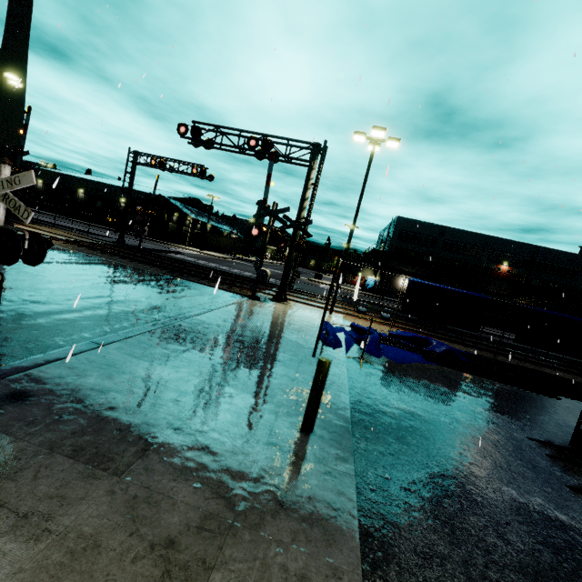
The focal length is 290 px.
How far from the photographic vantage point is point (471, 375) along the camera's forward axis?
37.0 feet

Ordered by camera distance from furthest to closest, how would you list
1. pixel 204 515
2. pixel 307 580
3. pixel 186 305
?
pixel 186 305, pixel 204 515, pixel 307 580

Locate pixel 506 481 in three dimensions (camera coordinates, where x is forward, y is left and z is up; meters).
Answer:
(4.81, -3.56, -3.15)

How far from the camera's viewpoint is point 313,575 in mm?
2500

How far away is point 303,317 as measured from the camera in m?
13.7

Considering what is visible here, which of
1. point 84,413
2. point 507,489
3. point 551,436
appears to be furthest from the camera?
point 551,436

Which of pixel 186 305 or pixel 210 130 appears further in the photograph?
pixel 210 130

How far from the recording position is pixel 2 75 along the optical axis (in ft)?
62.6

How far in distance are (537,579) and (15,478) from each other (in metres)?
5.43

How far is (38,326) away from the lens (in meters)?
6.59

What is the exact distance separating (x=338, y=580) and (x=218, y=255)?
1938 inches

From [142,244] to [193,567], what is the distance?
37309mm

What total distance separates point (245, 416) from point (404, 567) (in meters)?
2.63

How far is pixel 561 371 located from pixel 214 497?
66.8 ft

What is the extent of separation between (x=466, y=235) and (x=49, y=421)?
6160cm

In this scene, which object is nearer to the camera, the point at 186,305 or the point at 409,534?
the point at 409,534

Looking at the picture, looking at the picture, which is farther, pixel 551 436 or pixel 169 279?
pixel 169 279

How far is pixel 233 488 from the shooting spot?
10.4 ft

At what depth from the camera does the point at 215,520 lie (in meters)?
2.77

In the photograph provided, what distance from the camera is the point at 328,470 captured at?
12.6 ft

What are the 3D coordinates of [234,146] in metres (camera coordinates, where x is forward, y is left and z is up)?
(16.08, 3.14, 7.96)

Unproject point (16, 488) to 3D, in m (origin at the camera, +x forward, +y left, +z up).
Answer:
(2.62, 2.47, -1.78)

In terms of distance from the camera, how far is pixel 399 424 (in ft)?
19.3
